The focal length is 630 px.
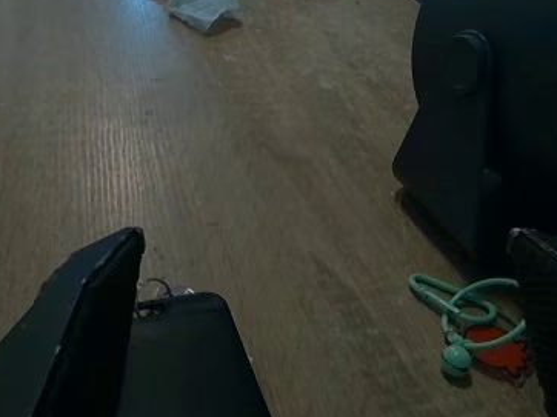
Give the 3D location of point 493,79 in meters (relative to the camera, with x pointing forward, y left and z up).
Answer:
(0.262, -0.091, 0.054)

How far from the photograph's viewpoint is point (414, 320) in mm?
279

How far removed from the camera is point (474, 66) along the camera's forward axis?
26.3cm

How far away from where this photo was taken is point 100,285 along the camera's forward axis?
8.7 centimetres

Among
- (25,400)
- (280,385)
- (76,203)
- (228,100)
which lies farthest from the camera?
(228,100)

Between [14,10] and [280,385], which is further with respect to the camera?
[14,10]

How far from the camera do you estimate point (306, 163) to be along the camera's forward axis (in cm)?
37.5

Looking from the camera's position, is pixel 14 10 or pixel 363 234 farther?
pixel 14 10

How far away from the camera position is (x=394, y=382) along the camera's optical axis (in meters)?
0.25

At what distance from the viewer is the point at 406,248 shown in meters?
0.32

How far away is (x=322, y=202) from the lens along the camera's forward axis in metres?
0.34

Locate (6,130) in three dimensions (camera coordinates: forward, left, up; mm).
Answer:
(373, 161, 47)

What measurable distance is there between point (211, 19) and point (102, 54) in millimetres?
101

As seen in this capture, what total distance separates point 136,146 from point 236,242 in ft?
0.34

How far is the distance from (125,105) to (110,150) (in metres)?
0.06

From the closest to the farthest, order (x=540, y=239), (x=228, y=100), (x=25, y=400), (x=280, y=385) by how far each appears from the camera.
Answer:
1. (x=25, y=400)
2. (x=540, y=239)
3. (x=280, y=385)
4. (x=228, y=100)

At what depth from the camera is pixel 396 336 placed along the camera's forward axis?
271 millimetres

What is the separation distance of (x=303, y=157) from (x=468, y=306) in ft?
0.45

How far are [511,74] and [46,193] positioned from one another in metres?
0.23

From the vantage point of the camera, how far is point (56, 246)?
297 millimetres

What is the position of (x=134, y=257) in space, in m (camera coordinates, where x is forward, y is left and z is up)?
(0.101, 0.023, -0.008)

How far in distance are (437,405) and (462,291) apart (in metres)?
0.06

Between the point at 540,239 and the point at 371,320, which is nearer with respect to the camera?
the point at 540,239
